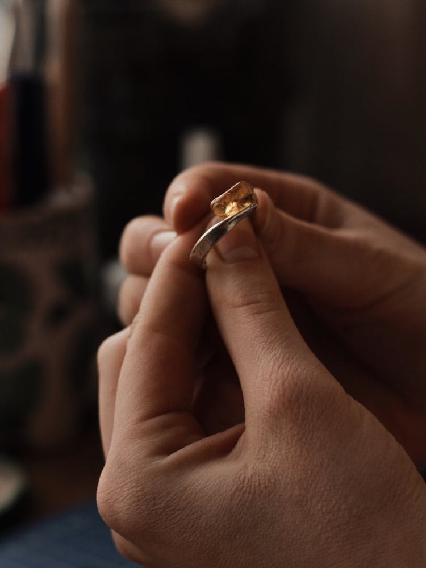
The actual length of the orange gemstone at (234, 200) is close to 1 cm.
